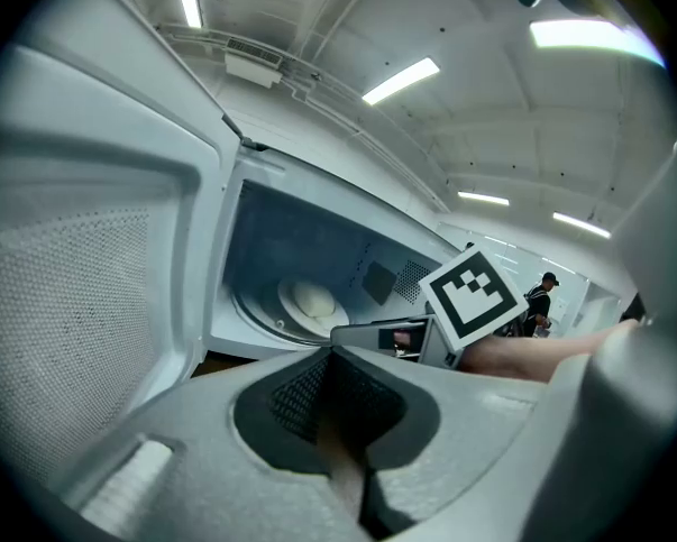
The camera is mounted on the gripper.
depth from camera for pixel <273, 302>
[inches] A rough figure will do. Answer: 11
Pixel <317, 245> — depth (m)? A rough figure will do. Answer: 0.44
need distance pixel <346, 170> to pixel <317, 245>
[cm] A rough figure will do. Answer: 354
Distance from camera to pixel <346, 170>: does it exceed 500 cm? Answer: No
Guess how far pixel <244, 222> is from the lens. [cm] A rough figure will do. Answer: 32
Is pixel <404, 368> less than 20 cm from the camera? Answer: Yes
